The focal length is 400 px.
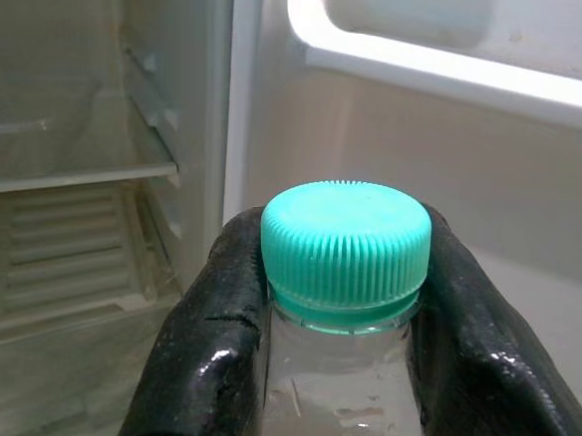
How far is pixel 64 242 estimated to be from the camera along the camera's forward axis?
0.49 meters

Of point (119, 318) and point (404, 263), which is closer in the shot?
point (404, 263)

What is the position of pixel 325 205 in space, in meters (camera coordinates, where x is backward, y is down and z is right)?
(-0.071, -0.002, 0.006)

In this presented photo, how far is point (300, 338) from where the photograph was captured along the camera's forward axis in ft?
0.23

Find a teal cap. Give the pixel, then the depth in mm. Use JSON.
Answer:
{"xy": [345, 246], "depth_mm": 61}

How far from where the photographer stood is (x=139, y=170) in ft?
1.24

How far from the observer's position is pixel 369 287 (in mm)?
62

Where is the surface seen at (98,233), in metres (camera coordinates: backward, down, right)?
(-0.511, 0.019, -0.242)

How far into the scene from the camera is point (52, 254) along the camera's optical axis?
0.47 meters

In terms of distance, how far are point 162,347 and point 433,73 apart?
0.11m

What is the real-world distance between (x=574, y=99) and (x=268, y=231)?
0.11 m

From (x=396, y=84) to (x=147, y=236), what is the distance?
0.45 m

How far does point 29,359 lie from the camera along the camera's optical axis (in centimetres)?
43.3

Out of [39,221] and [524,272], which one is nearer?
[524,272]

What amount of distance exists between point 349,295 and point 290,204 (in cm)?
1.9

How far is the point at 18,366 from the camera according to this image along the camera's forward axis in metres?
0.43

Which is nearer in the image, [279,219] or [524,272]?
[279,219]

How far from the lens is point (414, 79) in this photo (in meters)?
0.13
